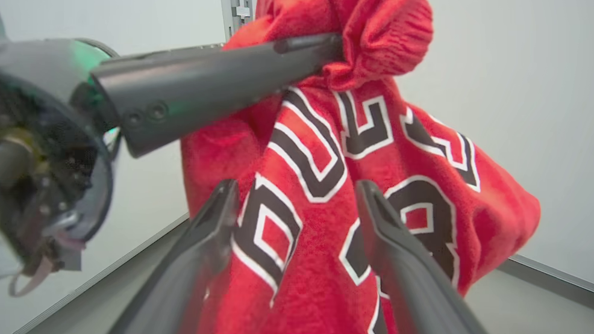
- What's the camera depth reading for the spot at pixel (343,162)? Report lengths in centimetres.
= 12.3
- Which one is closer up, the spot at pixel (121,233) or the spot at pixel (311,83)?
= spot at pixel (311,83)
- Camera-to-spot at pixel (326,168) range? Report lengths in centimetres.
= 11.9
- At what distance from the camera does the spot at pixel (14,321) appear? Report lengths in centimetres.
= 46.4
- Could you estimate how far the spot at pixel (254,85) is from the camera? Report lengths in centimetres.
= 10.4
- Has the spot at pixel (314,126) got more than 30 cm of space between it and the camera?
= nope
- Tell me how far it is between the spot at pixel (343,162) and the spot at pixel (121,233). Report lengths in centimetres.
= 61.3
